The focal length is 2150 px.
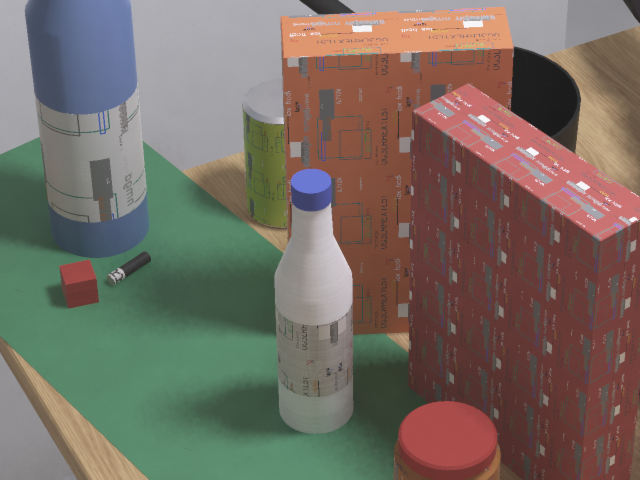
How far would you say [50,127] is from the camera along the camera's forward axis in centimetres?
182.1

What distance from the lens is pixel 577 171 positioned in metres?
1.525

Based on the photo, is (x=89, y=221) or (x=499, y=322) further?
(x=89, y=221)

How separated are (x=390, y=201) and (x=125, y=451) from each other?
290mm

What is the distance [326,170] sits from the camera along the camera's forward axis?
1.701 meters

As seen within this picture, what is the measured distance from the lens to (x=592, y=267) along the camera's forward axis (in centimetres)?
148.5

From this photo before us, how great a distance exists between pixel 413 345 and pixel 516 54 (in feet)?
1.223

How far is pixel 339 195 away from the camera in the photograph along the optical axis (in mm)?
1717

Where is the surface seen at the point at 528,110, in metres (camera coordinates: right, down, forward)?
(0.194, -0.121, 2.006)

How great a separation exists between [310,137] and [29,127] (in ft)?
2.250

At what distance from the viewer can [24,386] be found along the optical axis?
5.894ft

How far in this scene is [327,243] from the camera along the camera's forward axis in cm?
162.2

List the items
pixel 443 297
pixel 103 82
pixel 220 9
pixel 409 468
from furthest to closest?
pixel 220 9 > pixel 103 82 > pixel 443 297 > pixel 409 468

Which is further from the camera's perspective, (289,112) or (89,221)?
(89,221)

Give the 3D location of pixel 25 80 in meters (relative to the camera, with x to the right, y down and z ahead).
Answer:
(-0.309, -0.167, 2.257)

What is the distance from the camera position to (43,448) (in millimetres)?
2574

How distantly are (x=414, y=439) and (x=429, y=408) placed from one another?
3.4 cm
